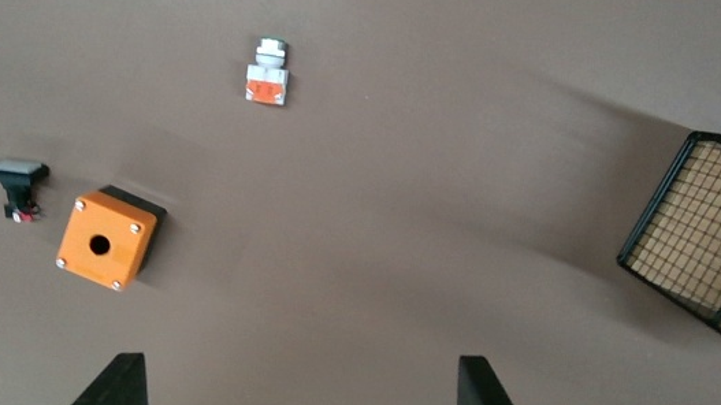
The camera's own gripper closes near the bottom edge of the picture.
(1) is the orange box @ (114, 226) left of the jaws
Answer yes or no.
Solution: Yes
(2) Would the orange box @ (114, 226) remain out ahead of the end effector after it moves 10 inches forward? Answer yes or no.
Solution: Yes
